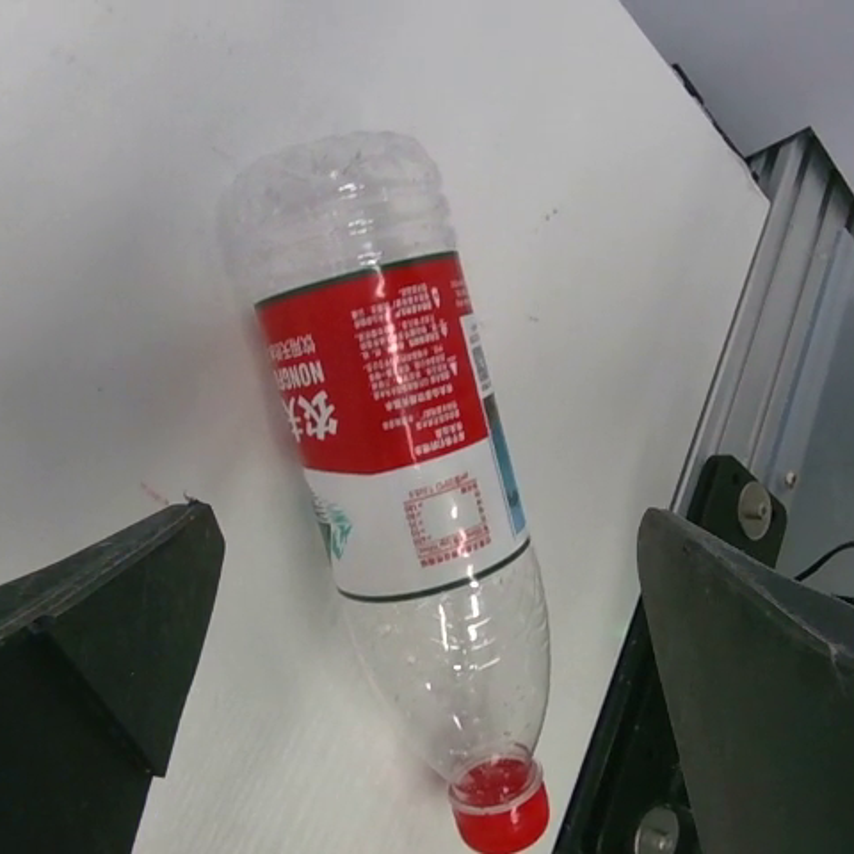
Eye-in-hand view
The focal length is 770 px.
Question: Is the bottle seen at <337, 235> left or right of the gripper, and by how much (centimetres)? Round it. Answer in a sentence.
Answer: The arm's lateral step to align the jaws with the bottle seen at <337, 235> is 3 cm left.

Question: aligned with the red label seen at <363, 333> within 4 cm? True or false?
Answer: True.

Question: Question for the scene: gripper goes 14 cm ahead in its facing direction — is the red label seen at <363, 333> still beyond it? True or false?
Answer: False.

